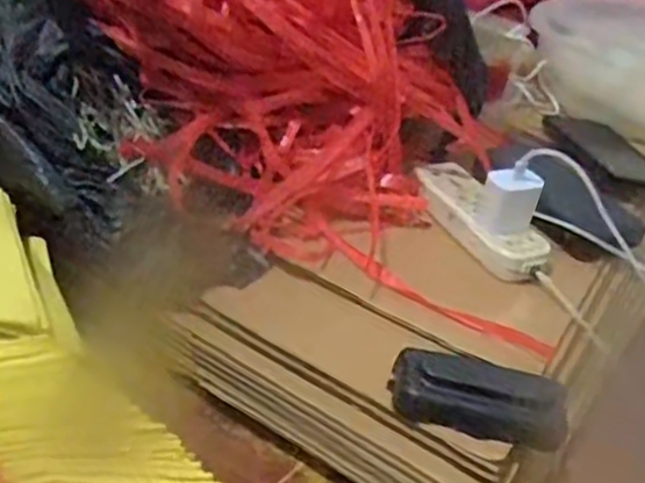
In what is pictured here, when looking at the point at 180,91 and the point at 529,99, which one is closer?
the point at 180,91

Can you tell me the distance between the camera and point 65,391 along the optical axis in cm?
39.0

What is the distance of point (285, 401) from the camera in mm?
515

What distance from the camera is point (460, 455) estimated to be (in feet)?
1.55

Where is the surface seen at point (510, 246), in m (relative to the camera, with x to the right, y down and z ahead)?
(0.147, 0.004, 0.614)

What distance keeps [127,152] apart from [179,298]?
0.12m

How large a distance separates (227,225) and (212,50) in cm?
13.8

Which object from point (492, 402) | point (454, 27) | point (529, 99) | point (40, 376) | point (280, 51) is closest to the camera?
point (40, 376)

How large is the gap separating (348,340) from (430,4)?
32.0 centimetres

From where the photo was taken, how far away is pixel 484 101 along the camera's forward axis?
0.74 meters

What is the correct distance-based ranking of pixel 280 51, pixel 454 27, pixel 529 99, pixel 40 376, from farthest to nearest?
pixel 529 99 > pixel 454 27 > pixel 280 51 > pixel 40 376

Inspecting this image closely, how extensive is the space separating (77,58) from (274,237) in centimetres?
21.6

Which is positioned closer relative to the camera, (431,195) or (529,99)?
(431,195)

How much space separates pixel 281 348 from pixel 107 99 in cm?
26.1

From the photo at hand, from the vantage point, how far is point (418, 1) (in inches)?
26.83

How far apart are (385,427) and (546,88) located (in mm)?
562

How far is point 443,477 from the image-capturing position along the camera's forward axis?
475 millimetres

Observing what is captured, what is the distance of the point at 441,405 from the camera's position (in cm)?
47.8

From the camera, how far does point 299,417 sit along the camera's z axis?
509mm

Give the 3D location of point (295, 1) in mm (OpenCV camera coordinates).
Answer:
(-21, -185, 606)

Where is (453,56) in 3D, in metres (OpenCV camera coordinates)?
(0.118, -0.167, 0.707)

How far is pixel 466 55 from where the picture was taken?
0.71 meters
